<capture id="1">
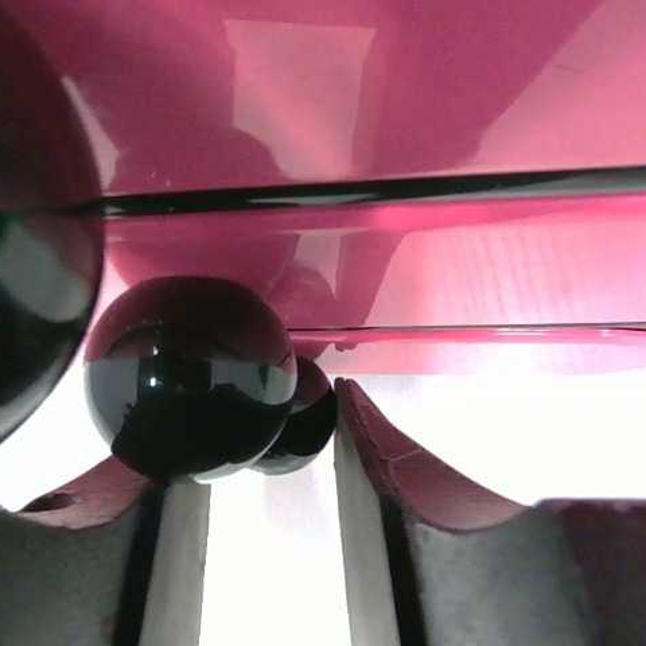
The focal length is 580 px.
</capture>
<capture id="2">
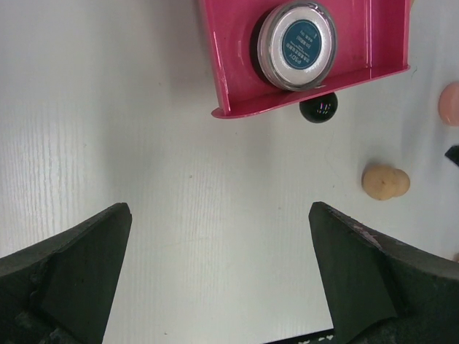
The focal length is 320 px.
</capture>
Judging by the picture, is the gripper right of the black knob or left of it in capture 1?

right

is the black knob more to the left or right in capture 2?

right

